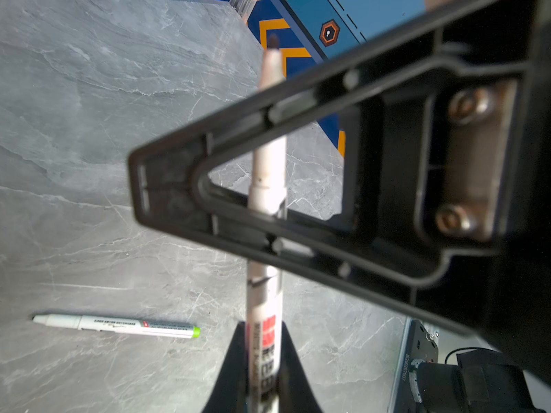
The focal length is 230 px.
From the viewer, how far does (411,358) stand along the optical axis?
40.9 centimetres

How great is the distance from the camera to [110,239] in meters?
0.217

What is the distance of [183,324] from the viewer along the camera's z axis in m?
0.228

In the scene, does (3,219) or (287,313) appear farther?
(287,313)

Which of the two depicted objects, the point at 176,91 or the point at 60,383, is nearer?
the point at 60,383

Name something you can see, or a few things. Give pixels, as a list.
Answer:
- white-barrelled pen (266, 171)

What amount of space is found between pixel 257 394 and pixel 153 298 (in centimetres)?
19.7

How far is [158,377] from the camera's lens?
0.663 ft

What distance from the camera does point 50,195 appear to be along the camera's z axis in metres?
0.201

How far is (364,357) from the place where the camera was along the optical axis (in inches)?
14.03

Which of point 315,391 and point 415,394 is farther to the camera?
point 415,394

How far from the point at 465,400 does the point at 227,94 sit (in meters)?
0.542

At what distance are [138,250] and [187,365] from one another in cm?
11.5

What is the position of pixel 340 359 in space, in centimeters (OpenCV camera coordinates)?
(8.8, 19.7, 32.8)

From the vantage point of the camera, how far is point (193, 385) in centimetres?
21.5

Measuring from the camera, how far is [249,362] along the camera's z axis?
6.8 cm

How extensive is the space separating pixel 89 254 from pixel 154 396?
130mm

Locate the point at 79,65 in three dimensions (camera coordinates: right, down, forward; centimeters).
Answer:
(-23.5, -15.8, 26.0)
